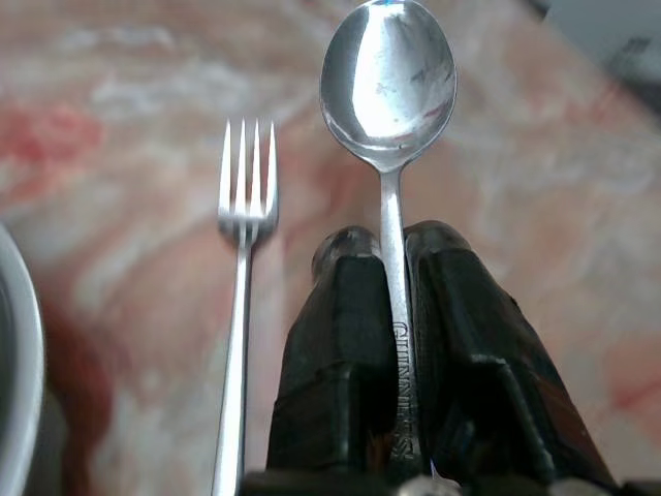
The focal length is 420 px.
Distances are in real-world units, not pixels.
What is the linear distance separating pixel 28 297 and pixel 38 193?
87mm

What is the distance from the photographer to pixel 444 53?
120mm

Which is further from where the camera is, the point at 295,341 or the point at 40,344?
the point at 40,344

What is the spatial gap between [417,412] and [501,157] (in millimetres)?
201

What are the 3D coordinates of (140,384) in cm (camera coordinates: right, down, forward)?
(-5.9, 4.4, 12.9)

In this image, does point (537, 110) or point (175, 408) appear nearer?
point (175, 408)

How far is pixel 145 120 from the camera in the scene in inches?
8.24

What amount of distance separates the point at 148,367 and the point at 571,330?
162 mm

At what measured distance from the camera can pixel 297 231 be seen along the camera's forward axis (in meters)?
0.18

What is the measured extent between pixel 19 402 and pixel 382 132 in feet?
0.36

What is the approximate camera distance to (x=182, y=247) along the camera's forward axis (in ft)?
0.53

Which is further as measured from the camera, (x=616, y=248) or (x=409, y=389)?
(x=616, y=248)

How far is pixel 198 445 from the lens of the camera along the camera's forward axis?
121 mm

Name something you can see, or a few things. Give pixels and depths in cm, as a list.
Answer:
- fork (245, 259): 16.0 cm
- spoon (387, 78): 12.2 cm

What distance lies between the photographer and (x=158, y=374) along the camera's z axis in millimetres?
132

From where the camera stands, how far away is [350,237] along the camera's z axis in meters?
0.09

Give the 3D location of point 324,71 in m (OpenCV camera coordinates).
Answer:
(-0.002, -0.053, 0.130)

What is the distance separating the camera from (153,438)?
12.1 centimetres
